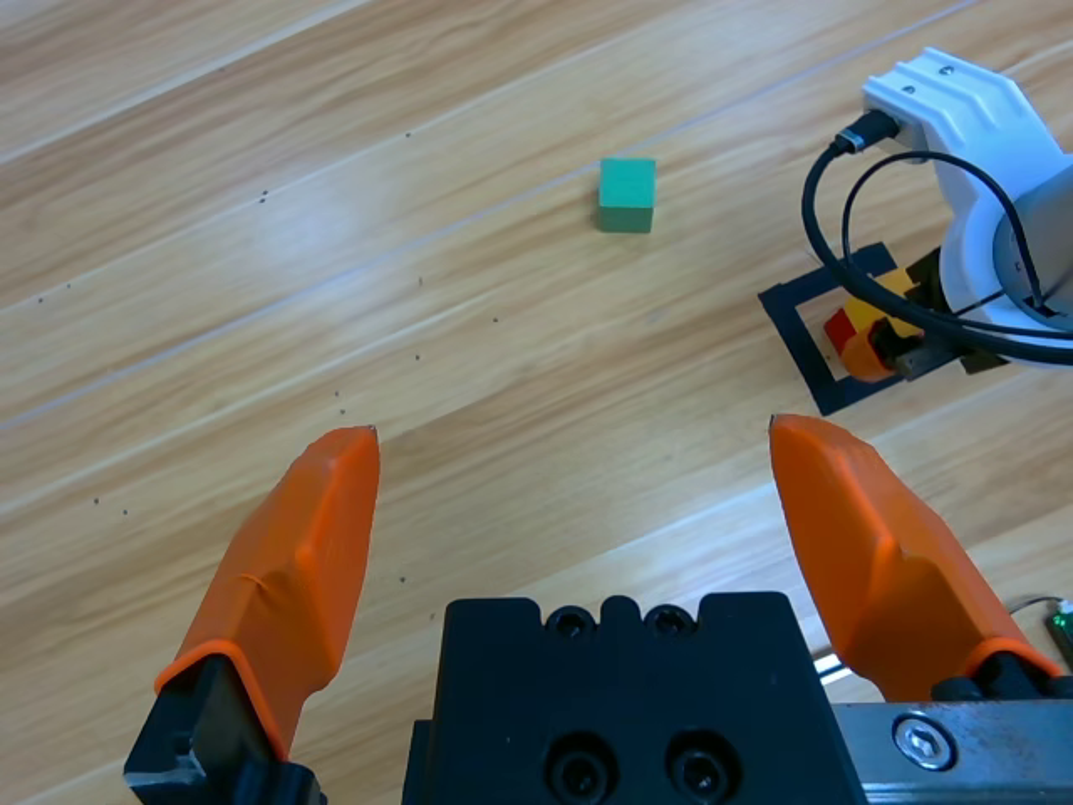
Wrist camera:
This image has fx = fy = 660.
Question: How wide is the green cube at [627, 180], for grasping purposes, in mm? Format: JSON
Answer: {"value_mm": 40}

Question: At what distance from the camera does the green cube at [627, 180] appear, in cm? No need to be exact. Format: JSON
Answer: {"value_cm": 48}

